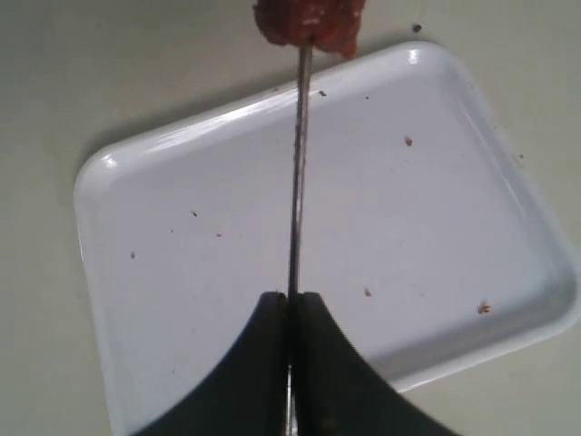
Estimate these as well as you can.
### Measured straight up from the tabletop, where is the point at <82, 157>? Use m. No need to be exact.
0.00 m

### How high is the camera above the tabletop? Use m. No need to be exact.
0.25 m

